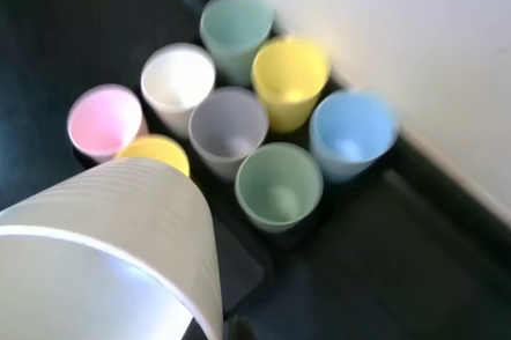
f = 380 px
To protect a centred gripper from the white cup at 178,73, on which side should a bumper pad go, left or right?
left
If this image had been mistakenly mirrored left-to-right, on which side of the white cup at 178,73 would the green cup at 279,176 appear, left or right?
left
